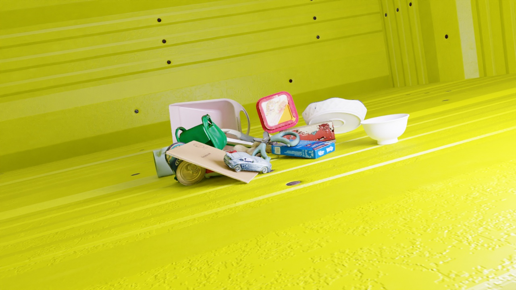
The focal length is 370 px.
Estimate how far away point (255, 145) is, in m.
1.084
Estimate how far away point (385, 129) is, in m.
0.910
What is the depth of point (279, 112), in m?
1.119
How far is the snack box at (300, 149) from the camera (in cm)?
100.5
